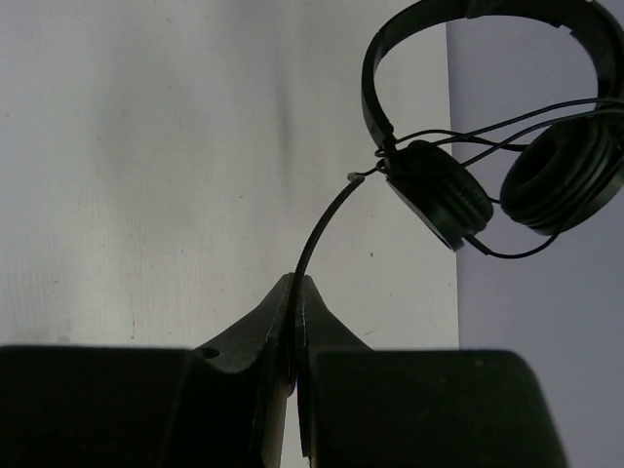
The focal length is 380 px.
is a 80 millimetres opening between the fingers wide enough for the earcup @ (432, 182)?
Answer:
Yes
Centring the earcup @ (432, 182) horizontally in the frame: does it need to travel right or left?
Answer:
Left
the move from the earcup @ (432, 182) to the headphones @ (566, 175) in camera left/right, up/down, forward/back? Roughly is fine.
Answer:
Right 70 millimetres, up 2 millimetres, back 14 millimetres
